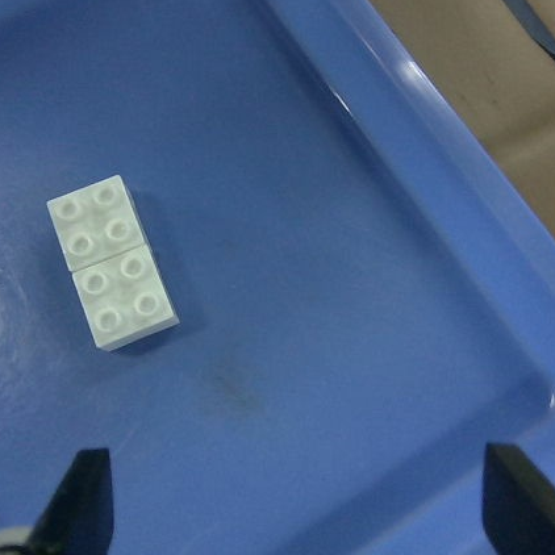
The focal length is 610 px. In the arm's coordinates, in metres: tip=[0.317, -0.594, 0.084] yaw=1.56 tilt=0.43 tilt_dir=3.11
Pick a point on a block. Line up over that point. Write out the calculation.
Block: at (121, 291)
Spot straight below the gripper: (279, 454)
Gap right in the picture ≈ -0.060 m
Gap up in the picture ≈ 0.062 m
Picture right, in the arm's axes = (cos(yaw), sin(yaw)) = (cos(1.56), sin(1.56)) = (0.011, 1.000)
Picture up, in the arm's axes = (-sin(yaw), cos(yaw)) = (-1.000, 0.011)
Move = gap right × picture right + gap up × picture up = -0.060 × (0.011, 1.000) + 0.062 × (-1.000, 0.011) = (-0.063, -0.059) m
Target = tip + move = (0.317, -0.594) + (-0.063, -0.059) = (0.254, -0.653) m
Length of the move = √((-0.063)² + (-0.059)²) = 0.086 m
Lined up before moving (within 0.02 m)? 0.086 ≥ 0.02, so no
